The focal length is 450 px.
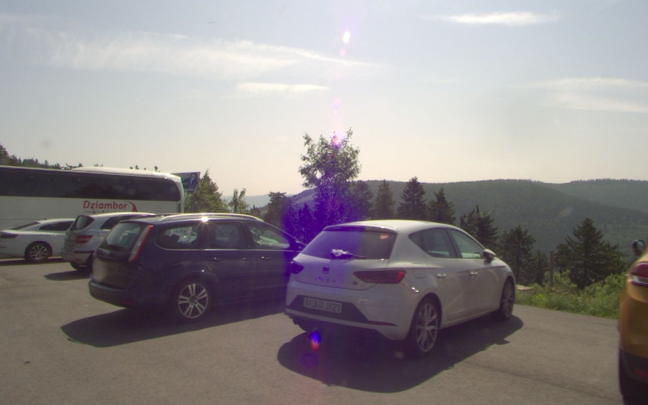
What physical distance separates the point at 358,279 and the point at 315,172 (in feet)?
37.3

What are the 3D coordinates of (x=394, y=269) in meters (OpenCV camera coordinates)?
(0.71, 0.66, 4.54)

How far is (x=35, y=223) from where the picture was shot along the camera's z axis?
14.8 meters

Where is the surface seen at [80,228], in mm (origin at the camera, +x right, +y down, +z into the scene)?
(-6248, 646, 11466)

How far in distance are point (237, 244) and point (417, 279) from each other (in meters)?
3.33

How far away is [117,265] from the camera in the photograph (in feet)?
19.7

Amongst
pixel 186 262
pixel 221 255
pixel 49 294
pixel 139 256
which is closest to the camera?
pixel 139 256

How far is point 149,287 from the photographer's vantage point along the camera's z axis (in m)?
5.88

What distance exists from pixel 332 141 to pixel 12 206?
12.8 m

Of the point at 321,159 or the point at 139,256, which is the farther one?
the point at 321,159

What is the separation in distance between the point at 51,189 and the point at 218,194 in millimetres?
14588

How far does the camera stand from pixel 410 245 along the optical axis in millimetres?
4935

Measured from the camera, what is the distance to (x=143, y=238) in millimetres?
6111

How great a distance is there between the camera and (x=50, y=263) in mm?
14177

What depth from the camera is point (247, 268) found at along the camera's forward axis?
22.9 ft

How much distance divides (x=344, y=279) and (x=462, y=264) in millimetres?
1826

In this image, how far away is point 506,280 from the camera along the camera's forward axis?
662 cm

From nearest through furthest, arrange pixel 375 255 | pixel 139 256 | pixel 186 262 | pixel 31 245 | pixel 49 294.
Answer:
pixel 375 255, pixel 139 256, pixel 186 262, pixel 49 294, pixel 31 245

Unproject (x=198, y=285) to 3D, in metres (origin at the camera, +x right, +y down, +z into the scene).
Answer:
(-1.79, 1.13, 6.34)

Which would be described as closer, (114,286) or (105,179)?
(114,286)

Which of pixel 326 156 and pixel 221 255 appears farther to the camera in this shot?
pixel 326 156

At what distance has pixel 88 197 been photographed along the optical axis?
756 inches

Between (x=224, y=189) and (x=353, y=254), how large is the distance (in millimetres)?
28403
